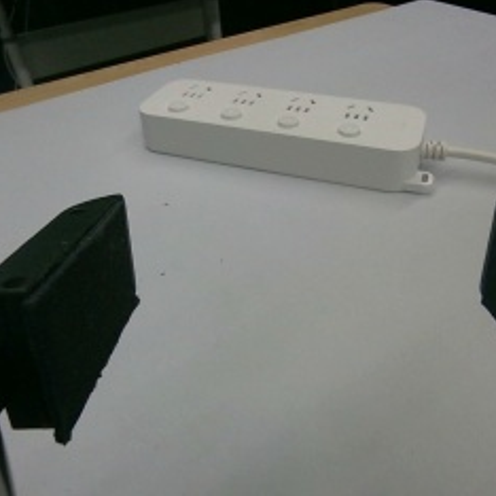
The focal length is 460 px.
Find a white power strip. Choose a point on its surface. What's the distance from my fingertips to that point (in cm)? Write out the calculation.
Where the fingertips would meet: at (317, 268), depth: about 11.2 cm
White power strip: at (314, 136), depth: about 29.6 cm
Ahead = object depth - fingertip depth = 29.6 - 11.2 = 18.4 cm
Right of the fingertips: about 1.6 cm
Down from the fingertips: about -7.4 cm
Distance = sqrt(ahead^2 + right^2 + down^2) = sqrt(18.4^2 + 1.6^2 + (-7.4)^2) = 19.9 cm
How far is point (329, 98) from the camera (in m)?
0.338
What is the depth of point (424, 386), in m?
0.189
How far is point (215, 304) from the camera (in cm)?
22.8
